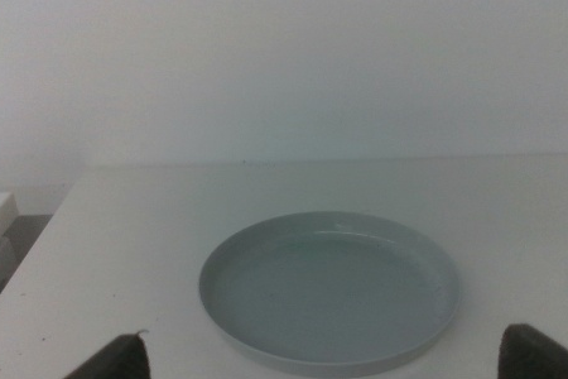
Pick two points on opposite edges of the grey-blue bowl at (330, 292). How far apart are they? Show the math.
Actual span ≈ 18.1 cm
Opposite edges: (200, 294), (457, 294)
Span in the image = 457 − 200 = 257 px
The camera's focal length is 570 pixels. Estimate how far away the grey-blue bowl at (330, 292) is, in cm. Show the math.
Depth = focal length × actual span ÷ span in the image = 570 × 18.1 ÷ 257 = 40.1 cm
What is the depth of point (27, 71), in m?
0.564
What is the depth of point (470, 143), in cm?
63.6
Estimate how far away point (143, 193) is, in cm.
57.0
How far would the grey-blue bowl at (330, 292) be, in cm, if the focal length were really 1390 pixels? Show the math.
Depth = focal length × actual span ÷ span in the image = 1390 × 18.1 ÷ 257 = 97.9 cm
